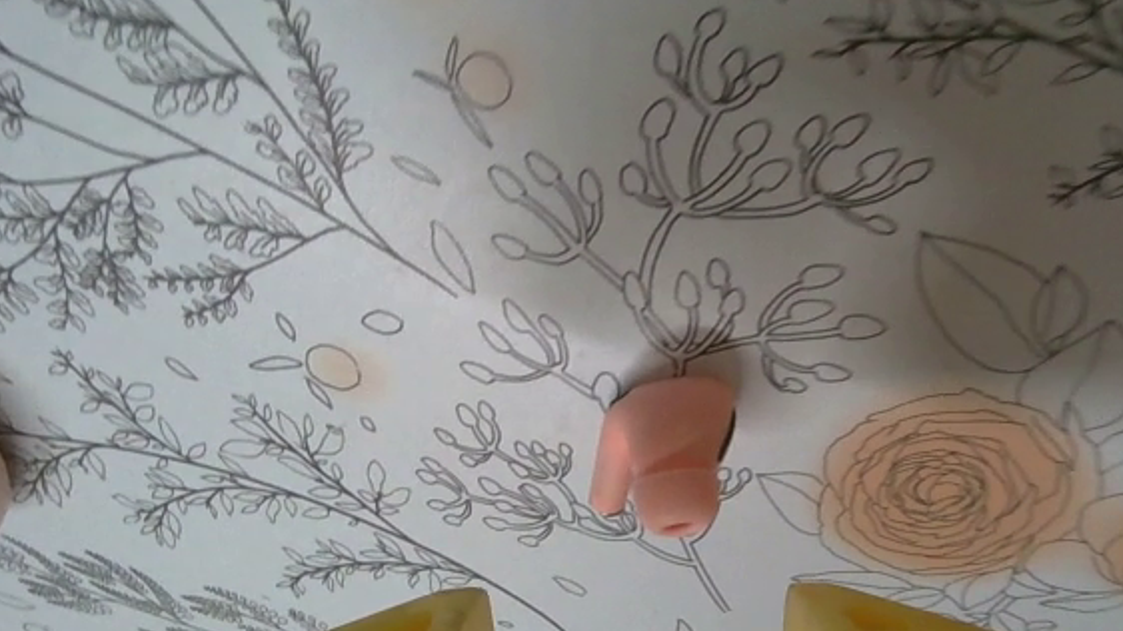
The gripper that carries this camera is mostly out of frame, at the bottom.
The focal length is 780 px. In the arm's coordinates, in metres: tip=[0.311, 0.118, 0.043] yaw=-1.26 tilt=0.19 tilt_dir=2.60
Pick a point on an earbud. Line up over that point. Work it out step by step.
Earbud: at (664, 444)
Spot straight below the gripper: (655, 514)
Offset right in the picture ≈ 0.001 m
Offset up in the picture ≈ 0.008 m
Picture right, in the arm's axes = (cos(yaw), sin(yaw)) = (cos(-1.26), sin(-1.26)) = (0.306, -0.952)
Picture up, in the arm's axes = (-sin(yaw), cos(yaw)) = (0.952, 0.306)
Move = offset right * picture right + offset up * picture up = 0.001 * (0.306, -0.952) + 0.008 * (0.952, 0.306) = (0.008, 0.001) m
New position = tip + move = (0.311, 0.118) + (0.008, 0.001) = (0.319, 0.119) m
Length of the move = sqrt(0.008^2 + 0.001^2) = 0.008 m
Lined up to begin with (within 0.02 m)? 0.008 < 0.02, so yes
